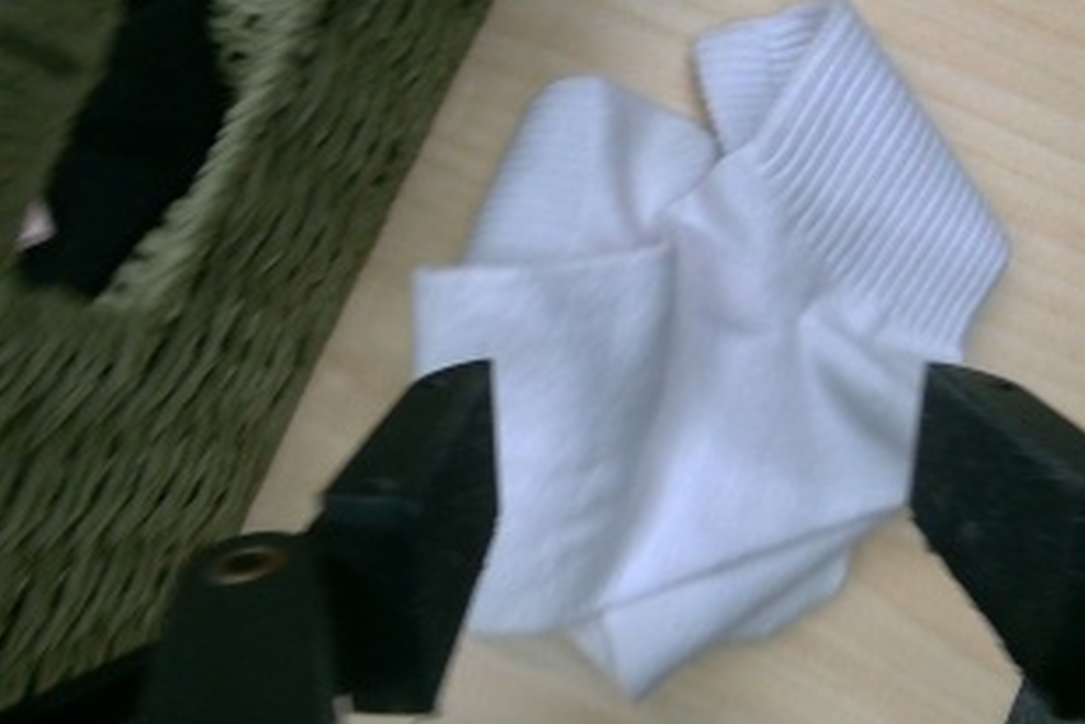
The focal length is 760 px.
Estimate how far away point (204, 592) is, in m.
0.06
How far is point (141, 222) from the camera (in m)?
0.20
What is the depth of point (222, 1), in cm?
20.5
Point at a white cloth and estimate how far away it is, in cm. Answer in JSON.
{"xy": [715, 288], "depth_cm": 19.5}
